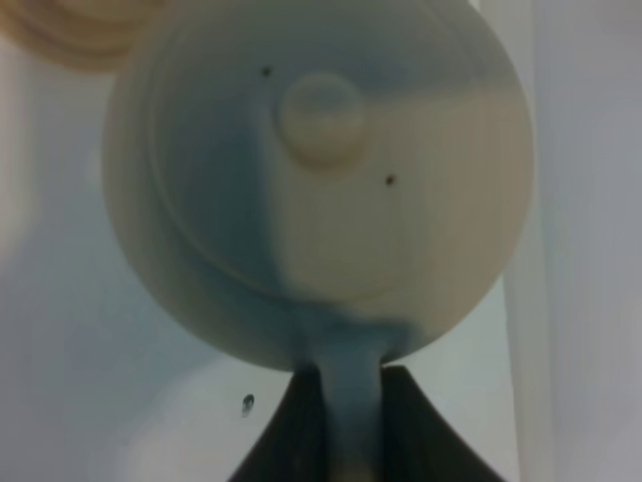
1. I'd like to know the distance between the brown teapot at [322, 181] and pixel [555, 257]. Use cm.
The distance is about 28.8 cm.
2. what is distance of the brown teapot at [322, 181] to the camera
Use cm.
Somewhere near 16.2 cm.
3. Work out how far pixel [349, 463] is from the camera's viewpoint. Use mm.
It's 100 mm away.
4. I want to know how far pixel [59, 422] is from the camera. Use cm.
19.4 cm.
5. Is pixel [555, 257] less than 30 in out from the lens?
yes
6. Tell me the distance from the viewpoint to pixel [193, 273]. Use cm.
Around 16.1 cm.
